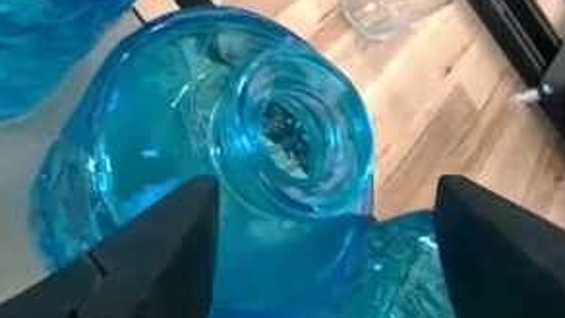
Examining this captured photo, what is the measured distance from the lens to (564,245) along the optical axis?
7.9cm

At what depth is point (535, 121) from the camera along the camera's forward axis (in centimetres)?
61.6

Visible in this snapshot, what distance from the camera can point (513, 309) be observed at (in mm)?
82

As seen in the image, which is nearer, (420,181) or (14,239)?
(14,239)

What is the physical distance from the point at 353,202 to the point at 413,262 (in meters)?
0.02

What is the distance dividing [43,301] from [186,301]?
0.02 metres

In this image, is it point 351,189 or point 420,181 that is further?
point 420,181

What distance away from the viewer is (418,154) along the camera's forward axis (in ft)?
1.66

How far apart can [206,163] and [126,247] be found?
4.2 cm

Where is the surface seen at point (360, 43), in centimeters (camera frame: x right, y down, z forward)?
(6.3, -9.3, 49.8)

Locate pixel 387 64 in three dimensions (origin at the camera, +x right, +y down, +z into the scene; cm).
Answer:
(8.6, -7.7, 51.1)

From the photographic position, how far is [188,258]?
0.08m

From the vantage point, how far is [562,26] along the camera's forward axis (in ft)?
2.27

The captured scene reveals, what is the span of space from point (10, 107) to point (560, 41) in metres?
0.61

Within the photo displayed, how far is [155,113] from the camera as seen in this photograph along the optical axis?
120 mm

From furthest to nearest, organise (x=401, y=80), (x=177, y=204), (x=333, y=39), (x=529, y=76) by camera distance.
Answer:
(x=529, y=76) > (x=401, y=80) > (x=333, y=39) > (x=177, y=204)

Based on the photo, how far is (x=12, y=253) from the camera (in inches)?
6.92

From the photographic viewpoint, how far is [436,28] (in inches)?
22.07

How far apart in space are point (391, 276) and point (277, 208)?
0.03 meters

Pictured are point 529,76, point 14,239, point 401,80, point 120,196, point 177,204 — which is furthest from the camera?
point 529,76

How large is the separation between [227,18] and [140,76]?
22 millimetres

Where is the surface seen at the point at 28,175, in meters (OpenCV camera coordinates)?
(-0.074, 0.005, 0.183)
